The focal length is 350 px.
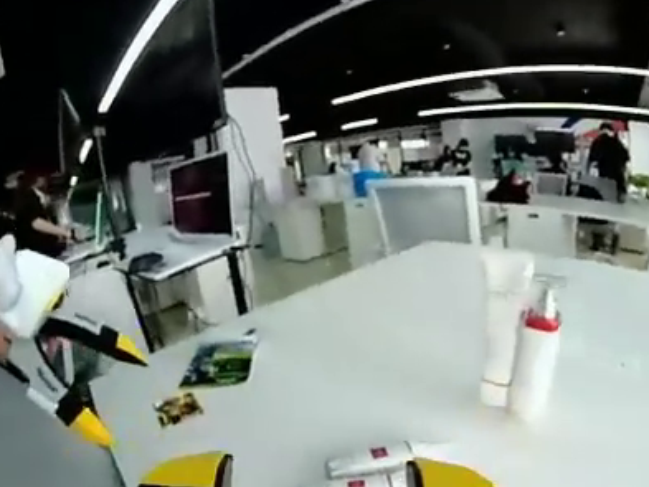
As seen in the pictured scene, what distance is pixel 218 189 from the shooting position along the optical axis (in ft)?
2.862

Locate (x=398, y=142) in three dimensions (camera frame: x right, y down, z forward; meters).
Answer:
(1.319, -1.836, 6.022)

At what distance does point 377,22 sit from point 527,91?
3.309 meters

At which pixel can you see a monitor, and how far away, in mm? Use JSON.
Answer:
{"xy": [200, 193], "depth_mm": 935}

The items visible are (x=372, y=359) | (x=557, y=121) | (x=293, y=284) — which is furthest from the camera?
(x=557, y=121)

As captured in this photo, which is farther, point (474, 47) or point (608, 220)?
point (474, 47)

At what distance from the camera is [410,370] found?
0.455 meters

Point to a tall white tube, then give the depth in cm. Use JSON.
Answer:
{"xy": [501, 326], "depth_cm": 32.8}

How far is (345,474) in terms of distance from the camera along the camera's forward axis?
258 mm

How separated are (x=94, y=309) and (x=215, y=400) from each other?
1.548 m

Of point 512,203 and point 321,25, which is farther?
point 321,25

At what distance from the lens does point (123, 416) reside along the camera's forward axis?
0.394m

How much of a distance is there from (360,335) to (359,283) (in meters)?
0.284

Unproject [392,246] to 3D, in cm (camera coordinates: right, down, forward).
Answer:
(28.6, 1.1, 146.3)

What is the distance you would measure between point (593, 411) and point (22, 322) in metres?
0.586

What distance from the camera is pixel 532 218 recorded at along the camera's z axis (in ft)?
6.719

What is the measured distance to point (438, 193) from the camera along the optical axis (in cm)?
124.9

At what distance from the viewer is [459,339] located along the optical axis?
522 millimetres

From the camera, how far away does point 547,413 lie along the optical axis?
311 millimetres
